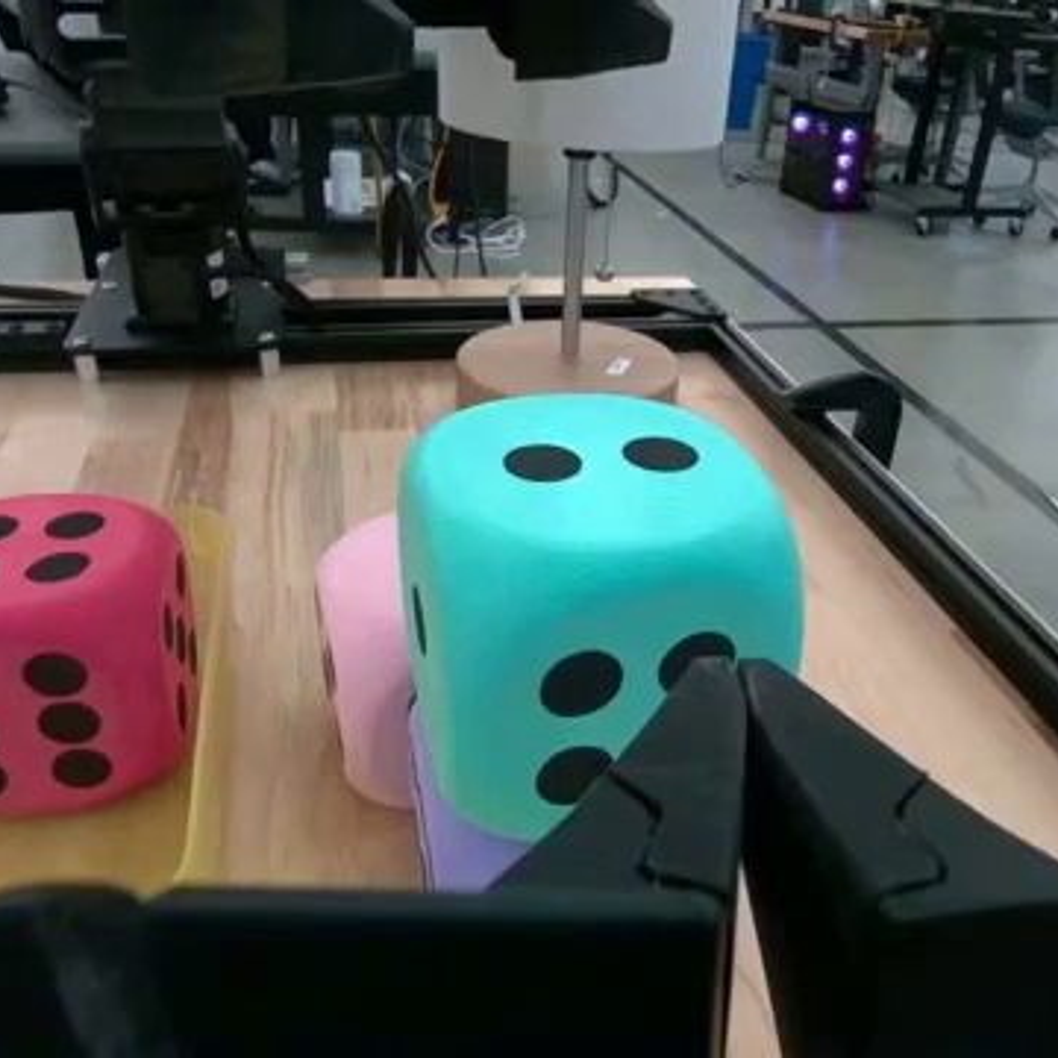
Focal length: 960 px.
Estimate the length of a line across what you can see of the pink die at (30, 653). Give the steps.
Real size ~ 10.1 cm
Endpoints: (30, 498), (30, 812)
Size in pixels = 812 - 498 = 314 px
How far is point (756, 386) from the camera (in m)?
0.648
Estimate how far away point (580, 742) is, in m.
0.200
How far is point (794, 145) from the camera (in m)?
4.742
